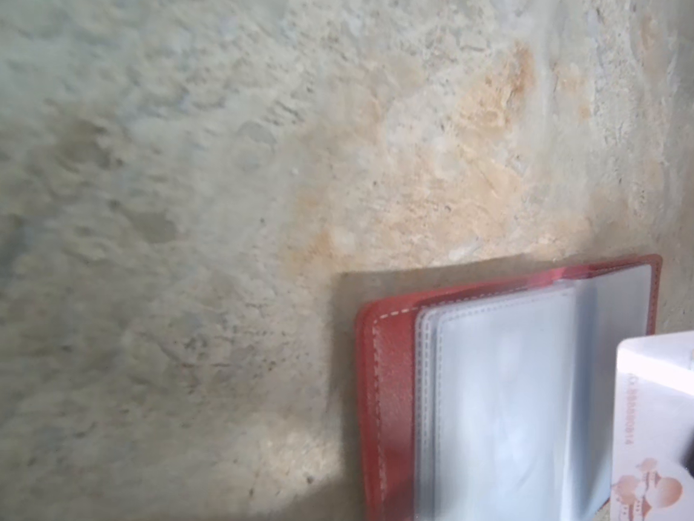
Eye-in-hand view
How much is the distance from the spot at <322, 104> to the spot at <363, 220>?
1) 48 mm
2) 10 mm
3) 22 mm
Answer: 3
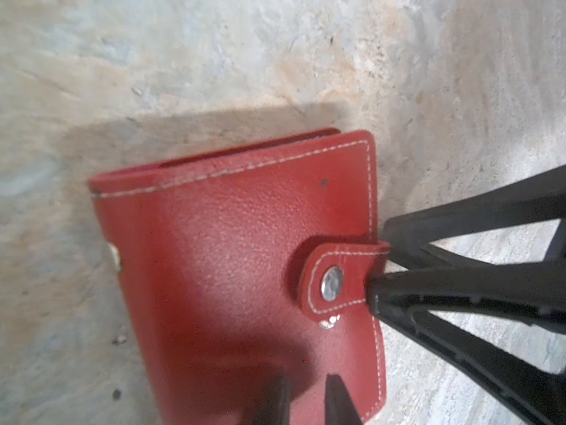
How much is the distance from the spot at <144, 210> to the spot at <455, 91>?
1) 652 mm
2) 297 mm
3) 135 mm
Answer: 3
